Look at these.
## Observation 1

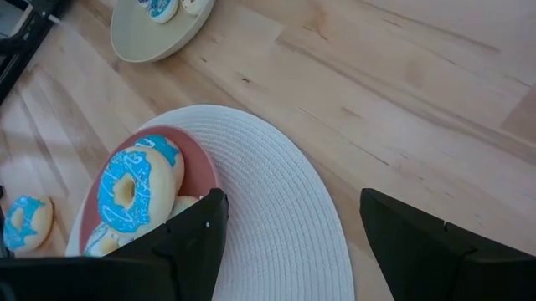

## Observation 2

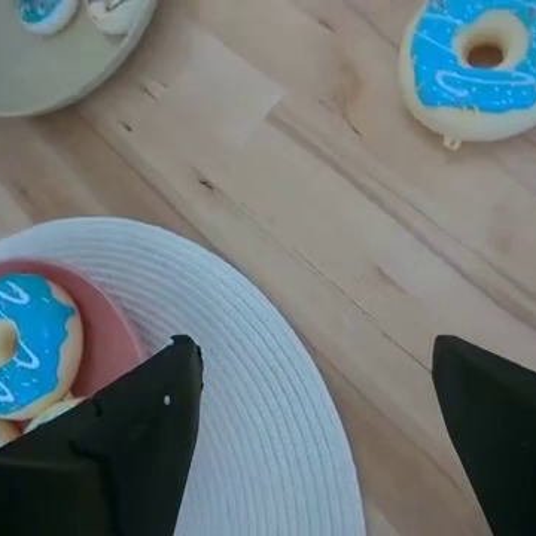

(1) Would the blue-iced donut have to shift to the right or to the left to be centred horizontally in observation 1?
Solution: Right
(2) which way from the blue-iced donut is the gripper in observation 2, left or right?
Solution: Right
